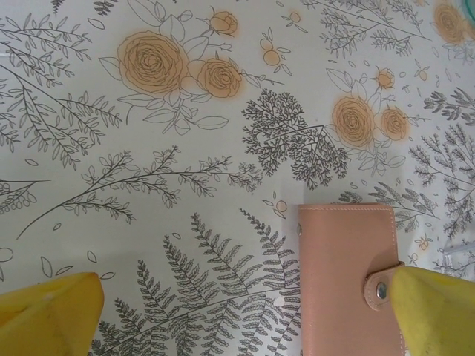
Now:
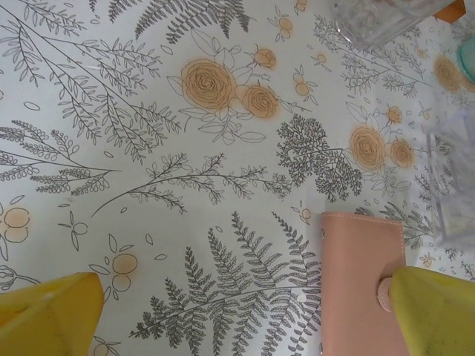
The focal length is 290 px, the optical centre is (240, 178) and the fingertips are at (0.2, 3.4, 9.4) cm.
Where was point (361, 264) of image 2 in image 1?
[345, 261]
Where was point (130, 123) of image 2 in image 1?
[57, 121]
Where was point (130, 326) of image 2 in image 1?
out of view
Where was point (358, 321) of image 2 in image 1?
[342, 325]
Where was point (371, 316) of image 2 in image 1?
[357, 317]
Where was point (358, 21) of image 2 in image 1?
out of view
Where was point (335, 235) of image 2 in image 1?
[314, 231]
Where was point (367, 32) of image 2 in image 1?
out of view
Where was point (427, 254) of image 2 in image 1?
[424, 235]
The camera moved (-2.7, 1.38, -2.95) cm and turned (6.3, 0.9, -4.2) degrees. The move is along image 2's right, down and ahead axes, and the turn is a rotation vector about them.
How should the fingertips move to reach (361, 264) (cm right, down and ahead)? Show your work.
Match in image 1: (345, 261)
Lens distortion: small
Without the rotation = (345, 261) rotated by (-6.3, -0.9, 4.2) degrees = (336, 304)
Shift in y = 304 - 264 = 40 px
Pixels from centre = 304 - 178 = 126 px
Depth = (focal length × move down - pixels from centre × move ahead) / shift = (290 × 1.38 - 126 × (-2.95)) / 40 = (400.2 - (-371.7)) / 40 = 771.9 / 40 = 19.3 cm
Right of the camera ≈ 8.2 cm
Down from the camera ≈ 5.8 cm
Offset = (right, down, depth) - fingertips = (8.2, 5.8, 19.3) - (0.2, 3.4, 9.4) = (8.0, 2.4, 9.9) cm
Between the fingers? no
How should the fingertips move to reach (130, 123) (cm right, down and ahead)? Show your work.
Match in image 1: (57, 121)
Lens distortion: small
Without the rotation = (57, 121) rotated by (-6.3, -0.9, 4.2) degrees = (57, 140)
Shift in x = 57 - 130 = -73 px
Pixels from centre = 57 - 240 = -183 px
Depth = (focal length × move right - pixels from centre × move ahead) / shift = (290 × (-2.7) - (-183) × (-2.95)) / (-73) = (-783 - 539.85) / (-73) = -1322.85 / (-73) = 18.1 cm
Right of the camera = (x - centre x) × depth / focal length = (130 - 240) × 18.1 / 290 = -6.9 cm
Down from the camera = (y - centre y) × depth / focal length = (123 - 178) × 18.1 / 290 = -3.4 cm
Offset = (right, down, depth) - fingertips = (-6.9, -3.4, 18.1) - (0.2, 3.4, 9.4) = (-7.1, -6.8, 8.7) cm
Between the fingers? no
